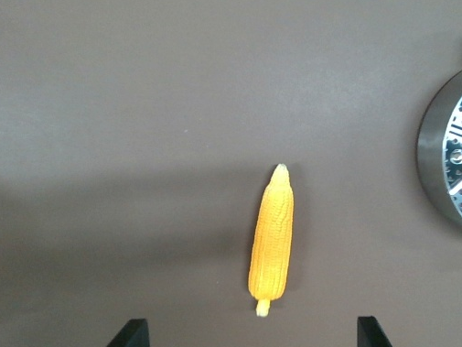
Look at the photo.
**Question:** What side-to-side motion aligns the claw with the corn?
**Answer:** Right by 0.7cm.

**Question:** How far ahead of the fingertips is the corn, measured along the gripper's pointing direction?
**Answer:** 28.3cm.

